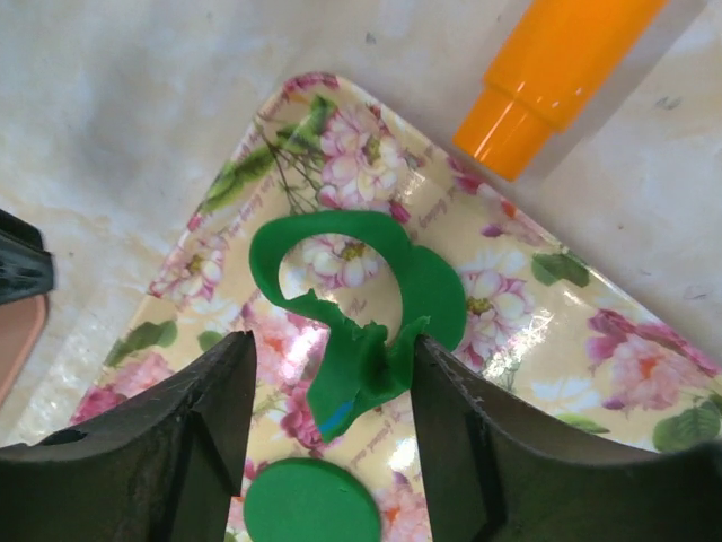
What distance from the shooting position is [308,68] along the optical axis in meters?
0.181

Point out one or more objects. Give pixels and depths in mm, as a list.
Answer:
- dough (360,361): 172 mm

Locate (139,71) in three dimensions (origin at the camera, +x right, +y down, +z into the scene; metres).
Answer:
(-0.091, -0.081, 0.195)

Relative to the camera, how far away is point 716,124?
0.523 ft

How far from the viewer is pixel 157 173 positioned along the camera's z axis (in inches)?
7.99

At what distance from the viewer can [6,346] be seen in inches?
8.69

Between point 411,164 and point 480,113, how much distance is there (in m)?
0.033

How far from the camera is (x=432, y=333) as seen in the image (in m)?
0.186

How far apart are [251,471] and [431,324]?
112mm

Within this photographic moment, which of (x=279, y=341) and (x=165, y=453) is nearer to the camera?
(x=165, y=453)

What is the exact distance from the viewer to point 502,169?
0.500 feet

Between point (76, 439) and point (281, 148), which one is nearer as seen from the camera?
point (76, 439)

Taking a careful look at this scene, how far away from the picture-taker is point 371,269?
0.625ft

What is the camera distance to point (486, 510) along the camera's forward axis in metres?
0.073

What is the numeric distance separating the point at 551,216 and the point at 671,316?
0.055m

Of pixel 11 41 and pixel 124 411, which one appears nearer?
pixel 124 411

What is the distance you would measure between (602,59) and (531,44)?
20mm

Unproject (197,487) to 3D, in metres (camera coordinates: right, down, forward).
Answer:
(-0.031, 0.041, 0.090)
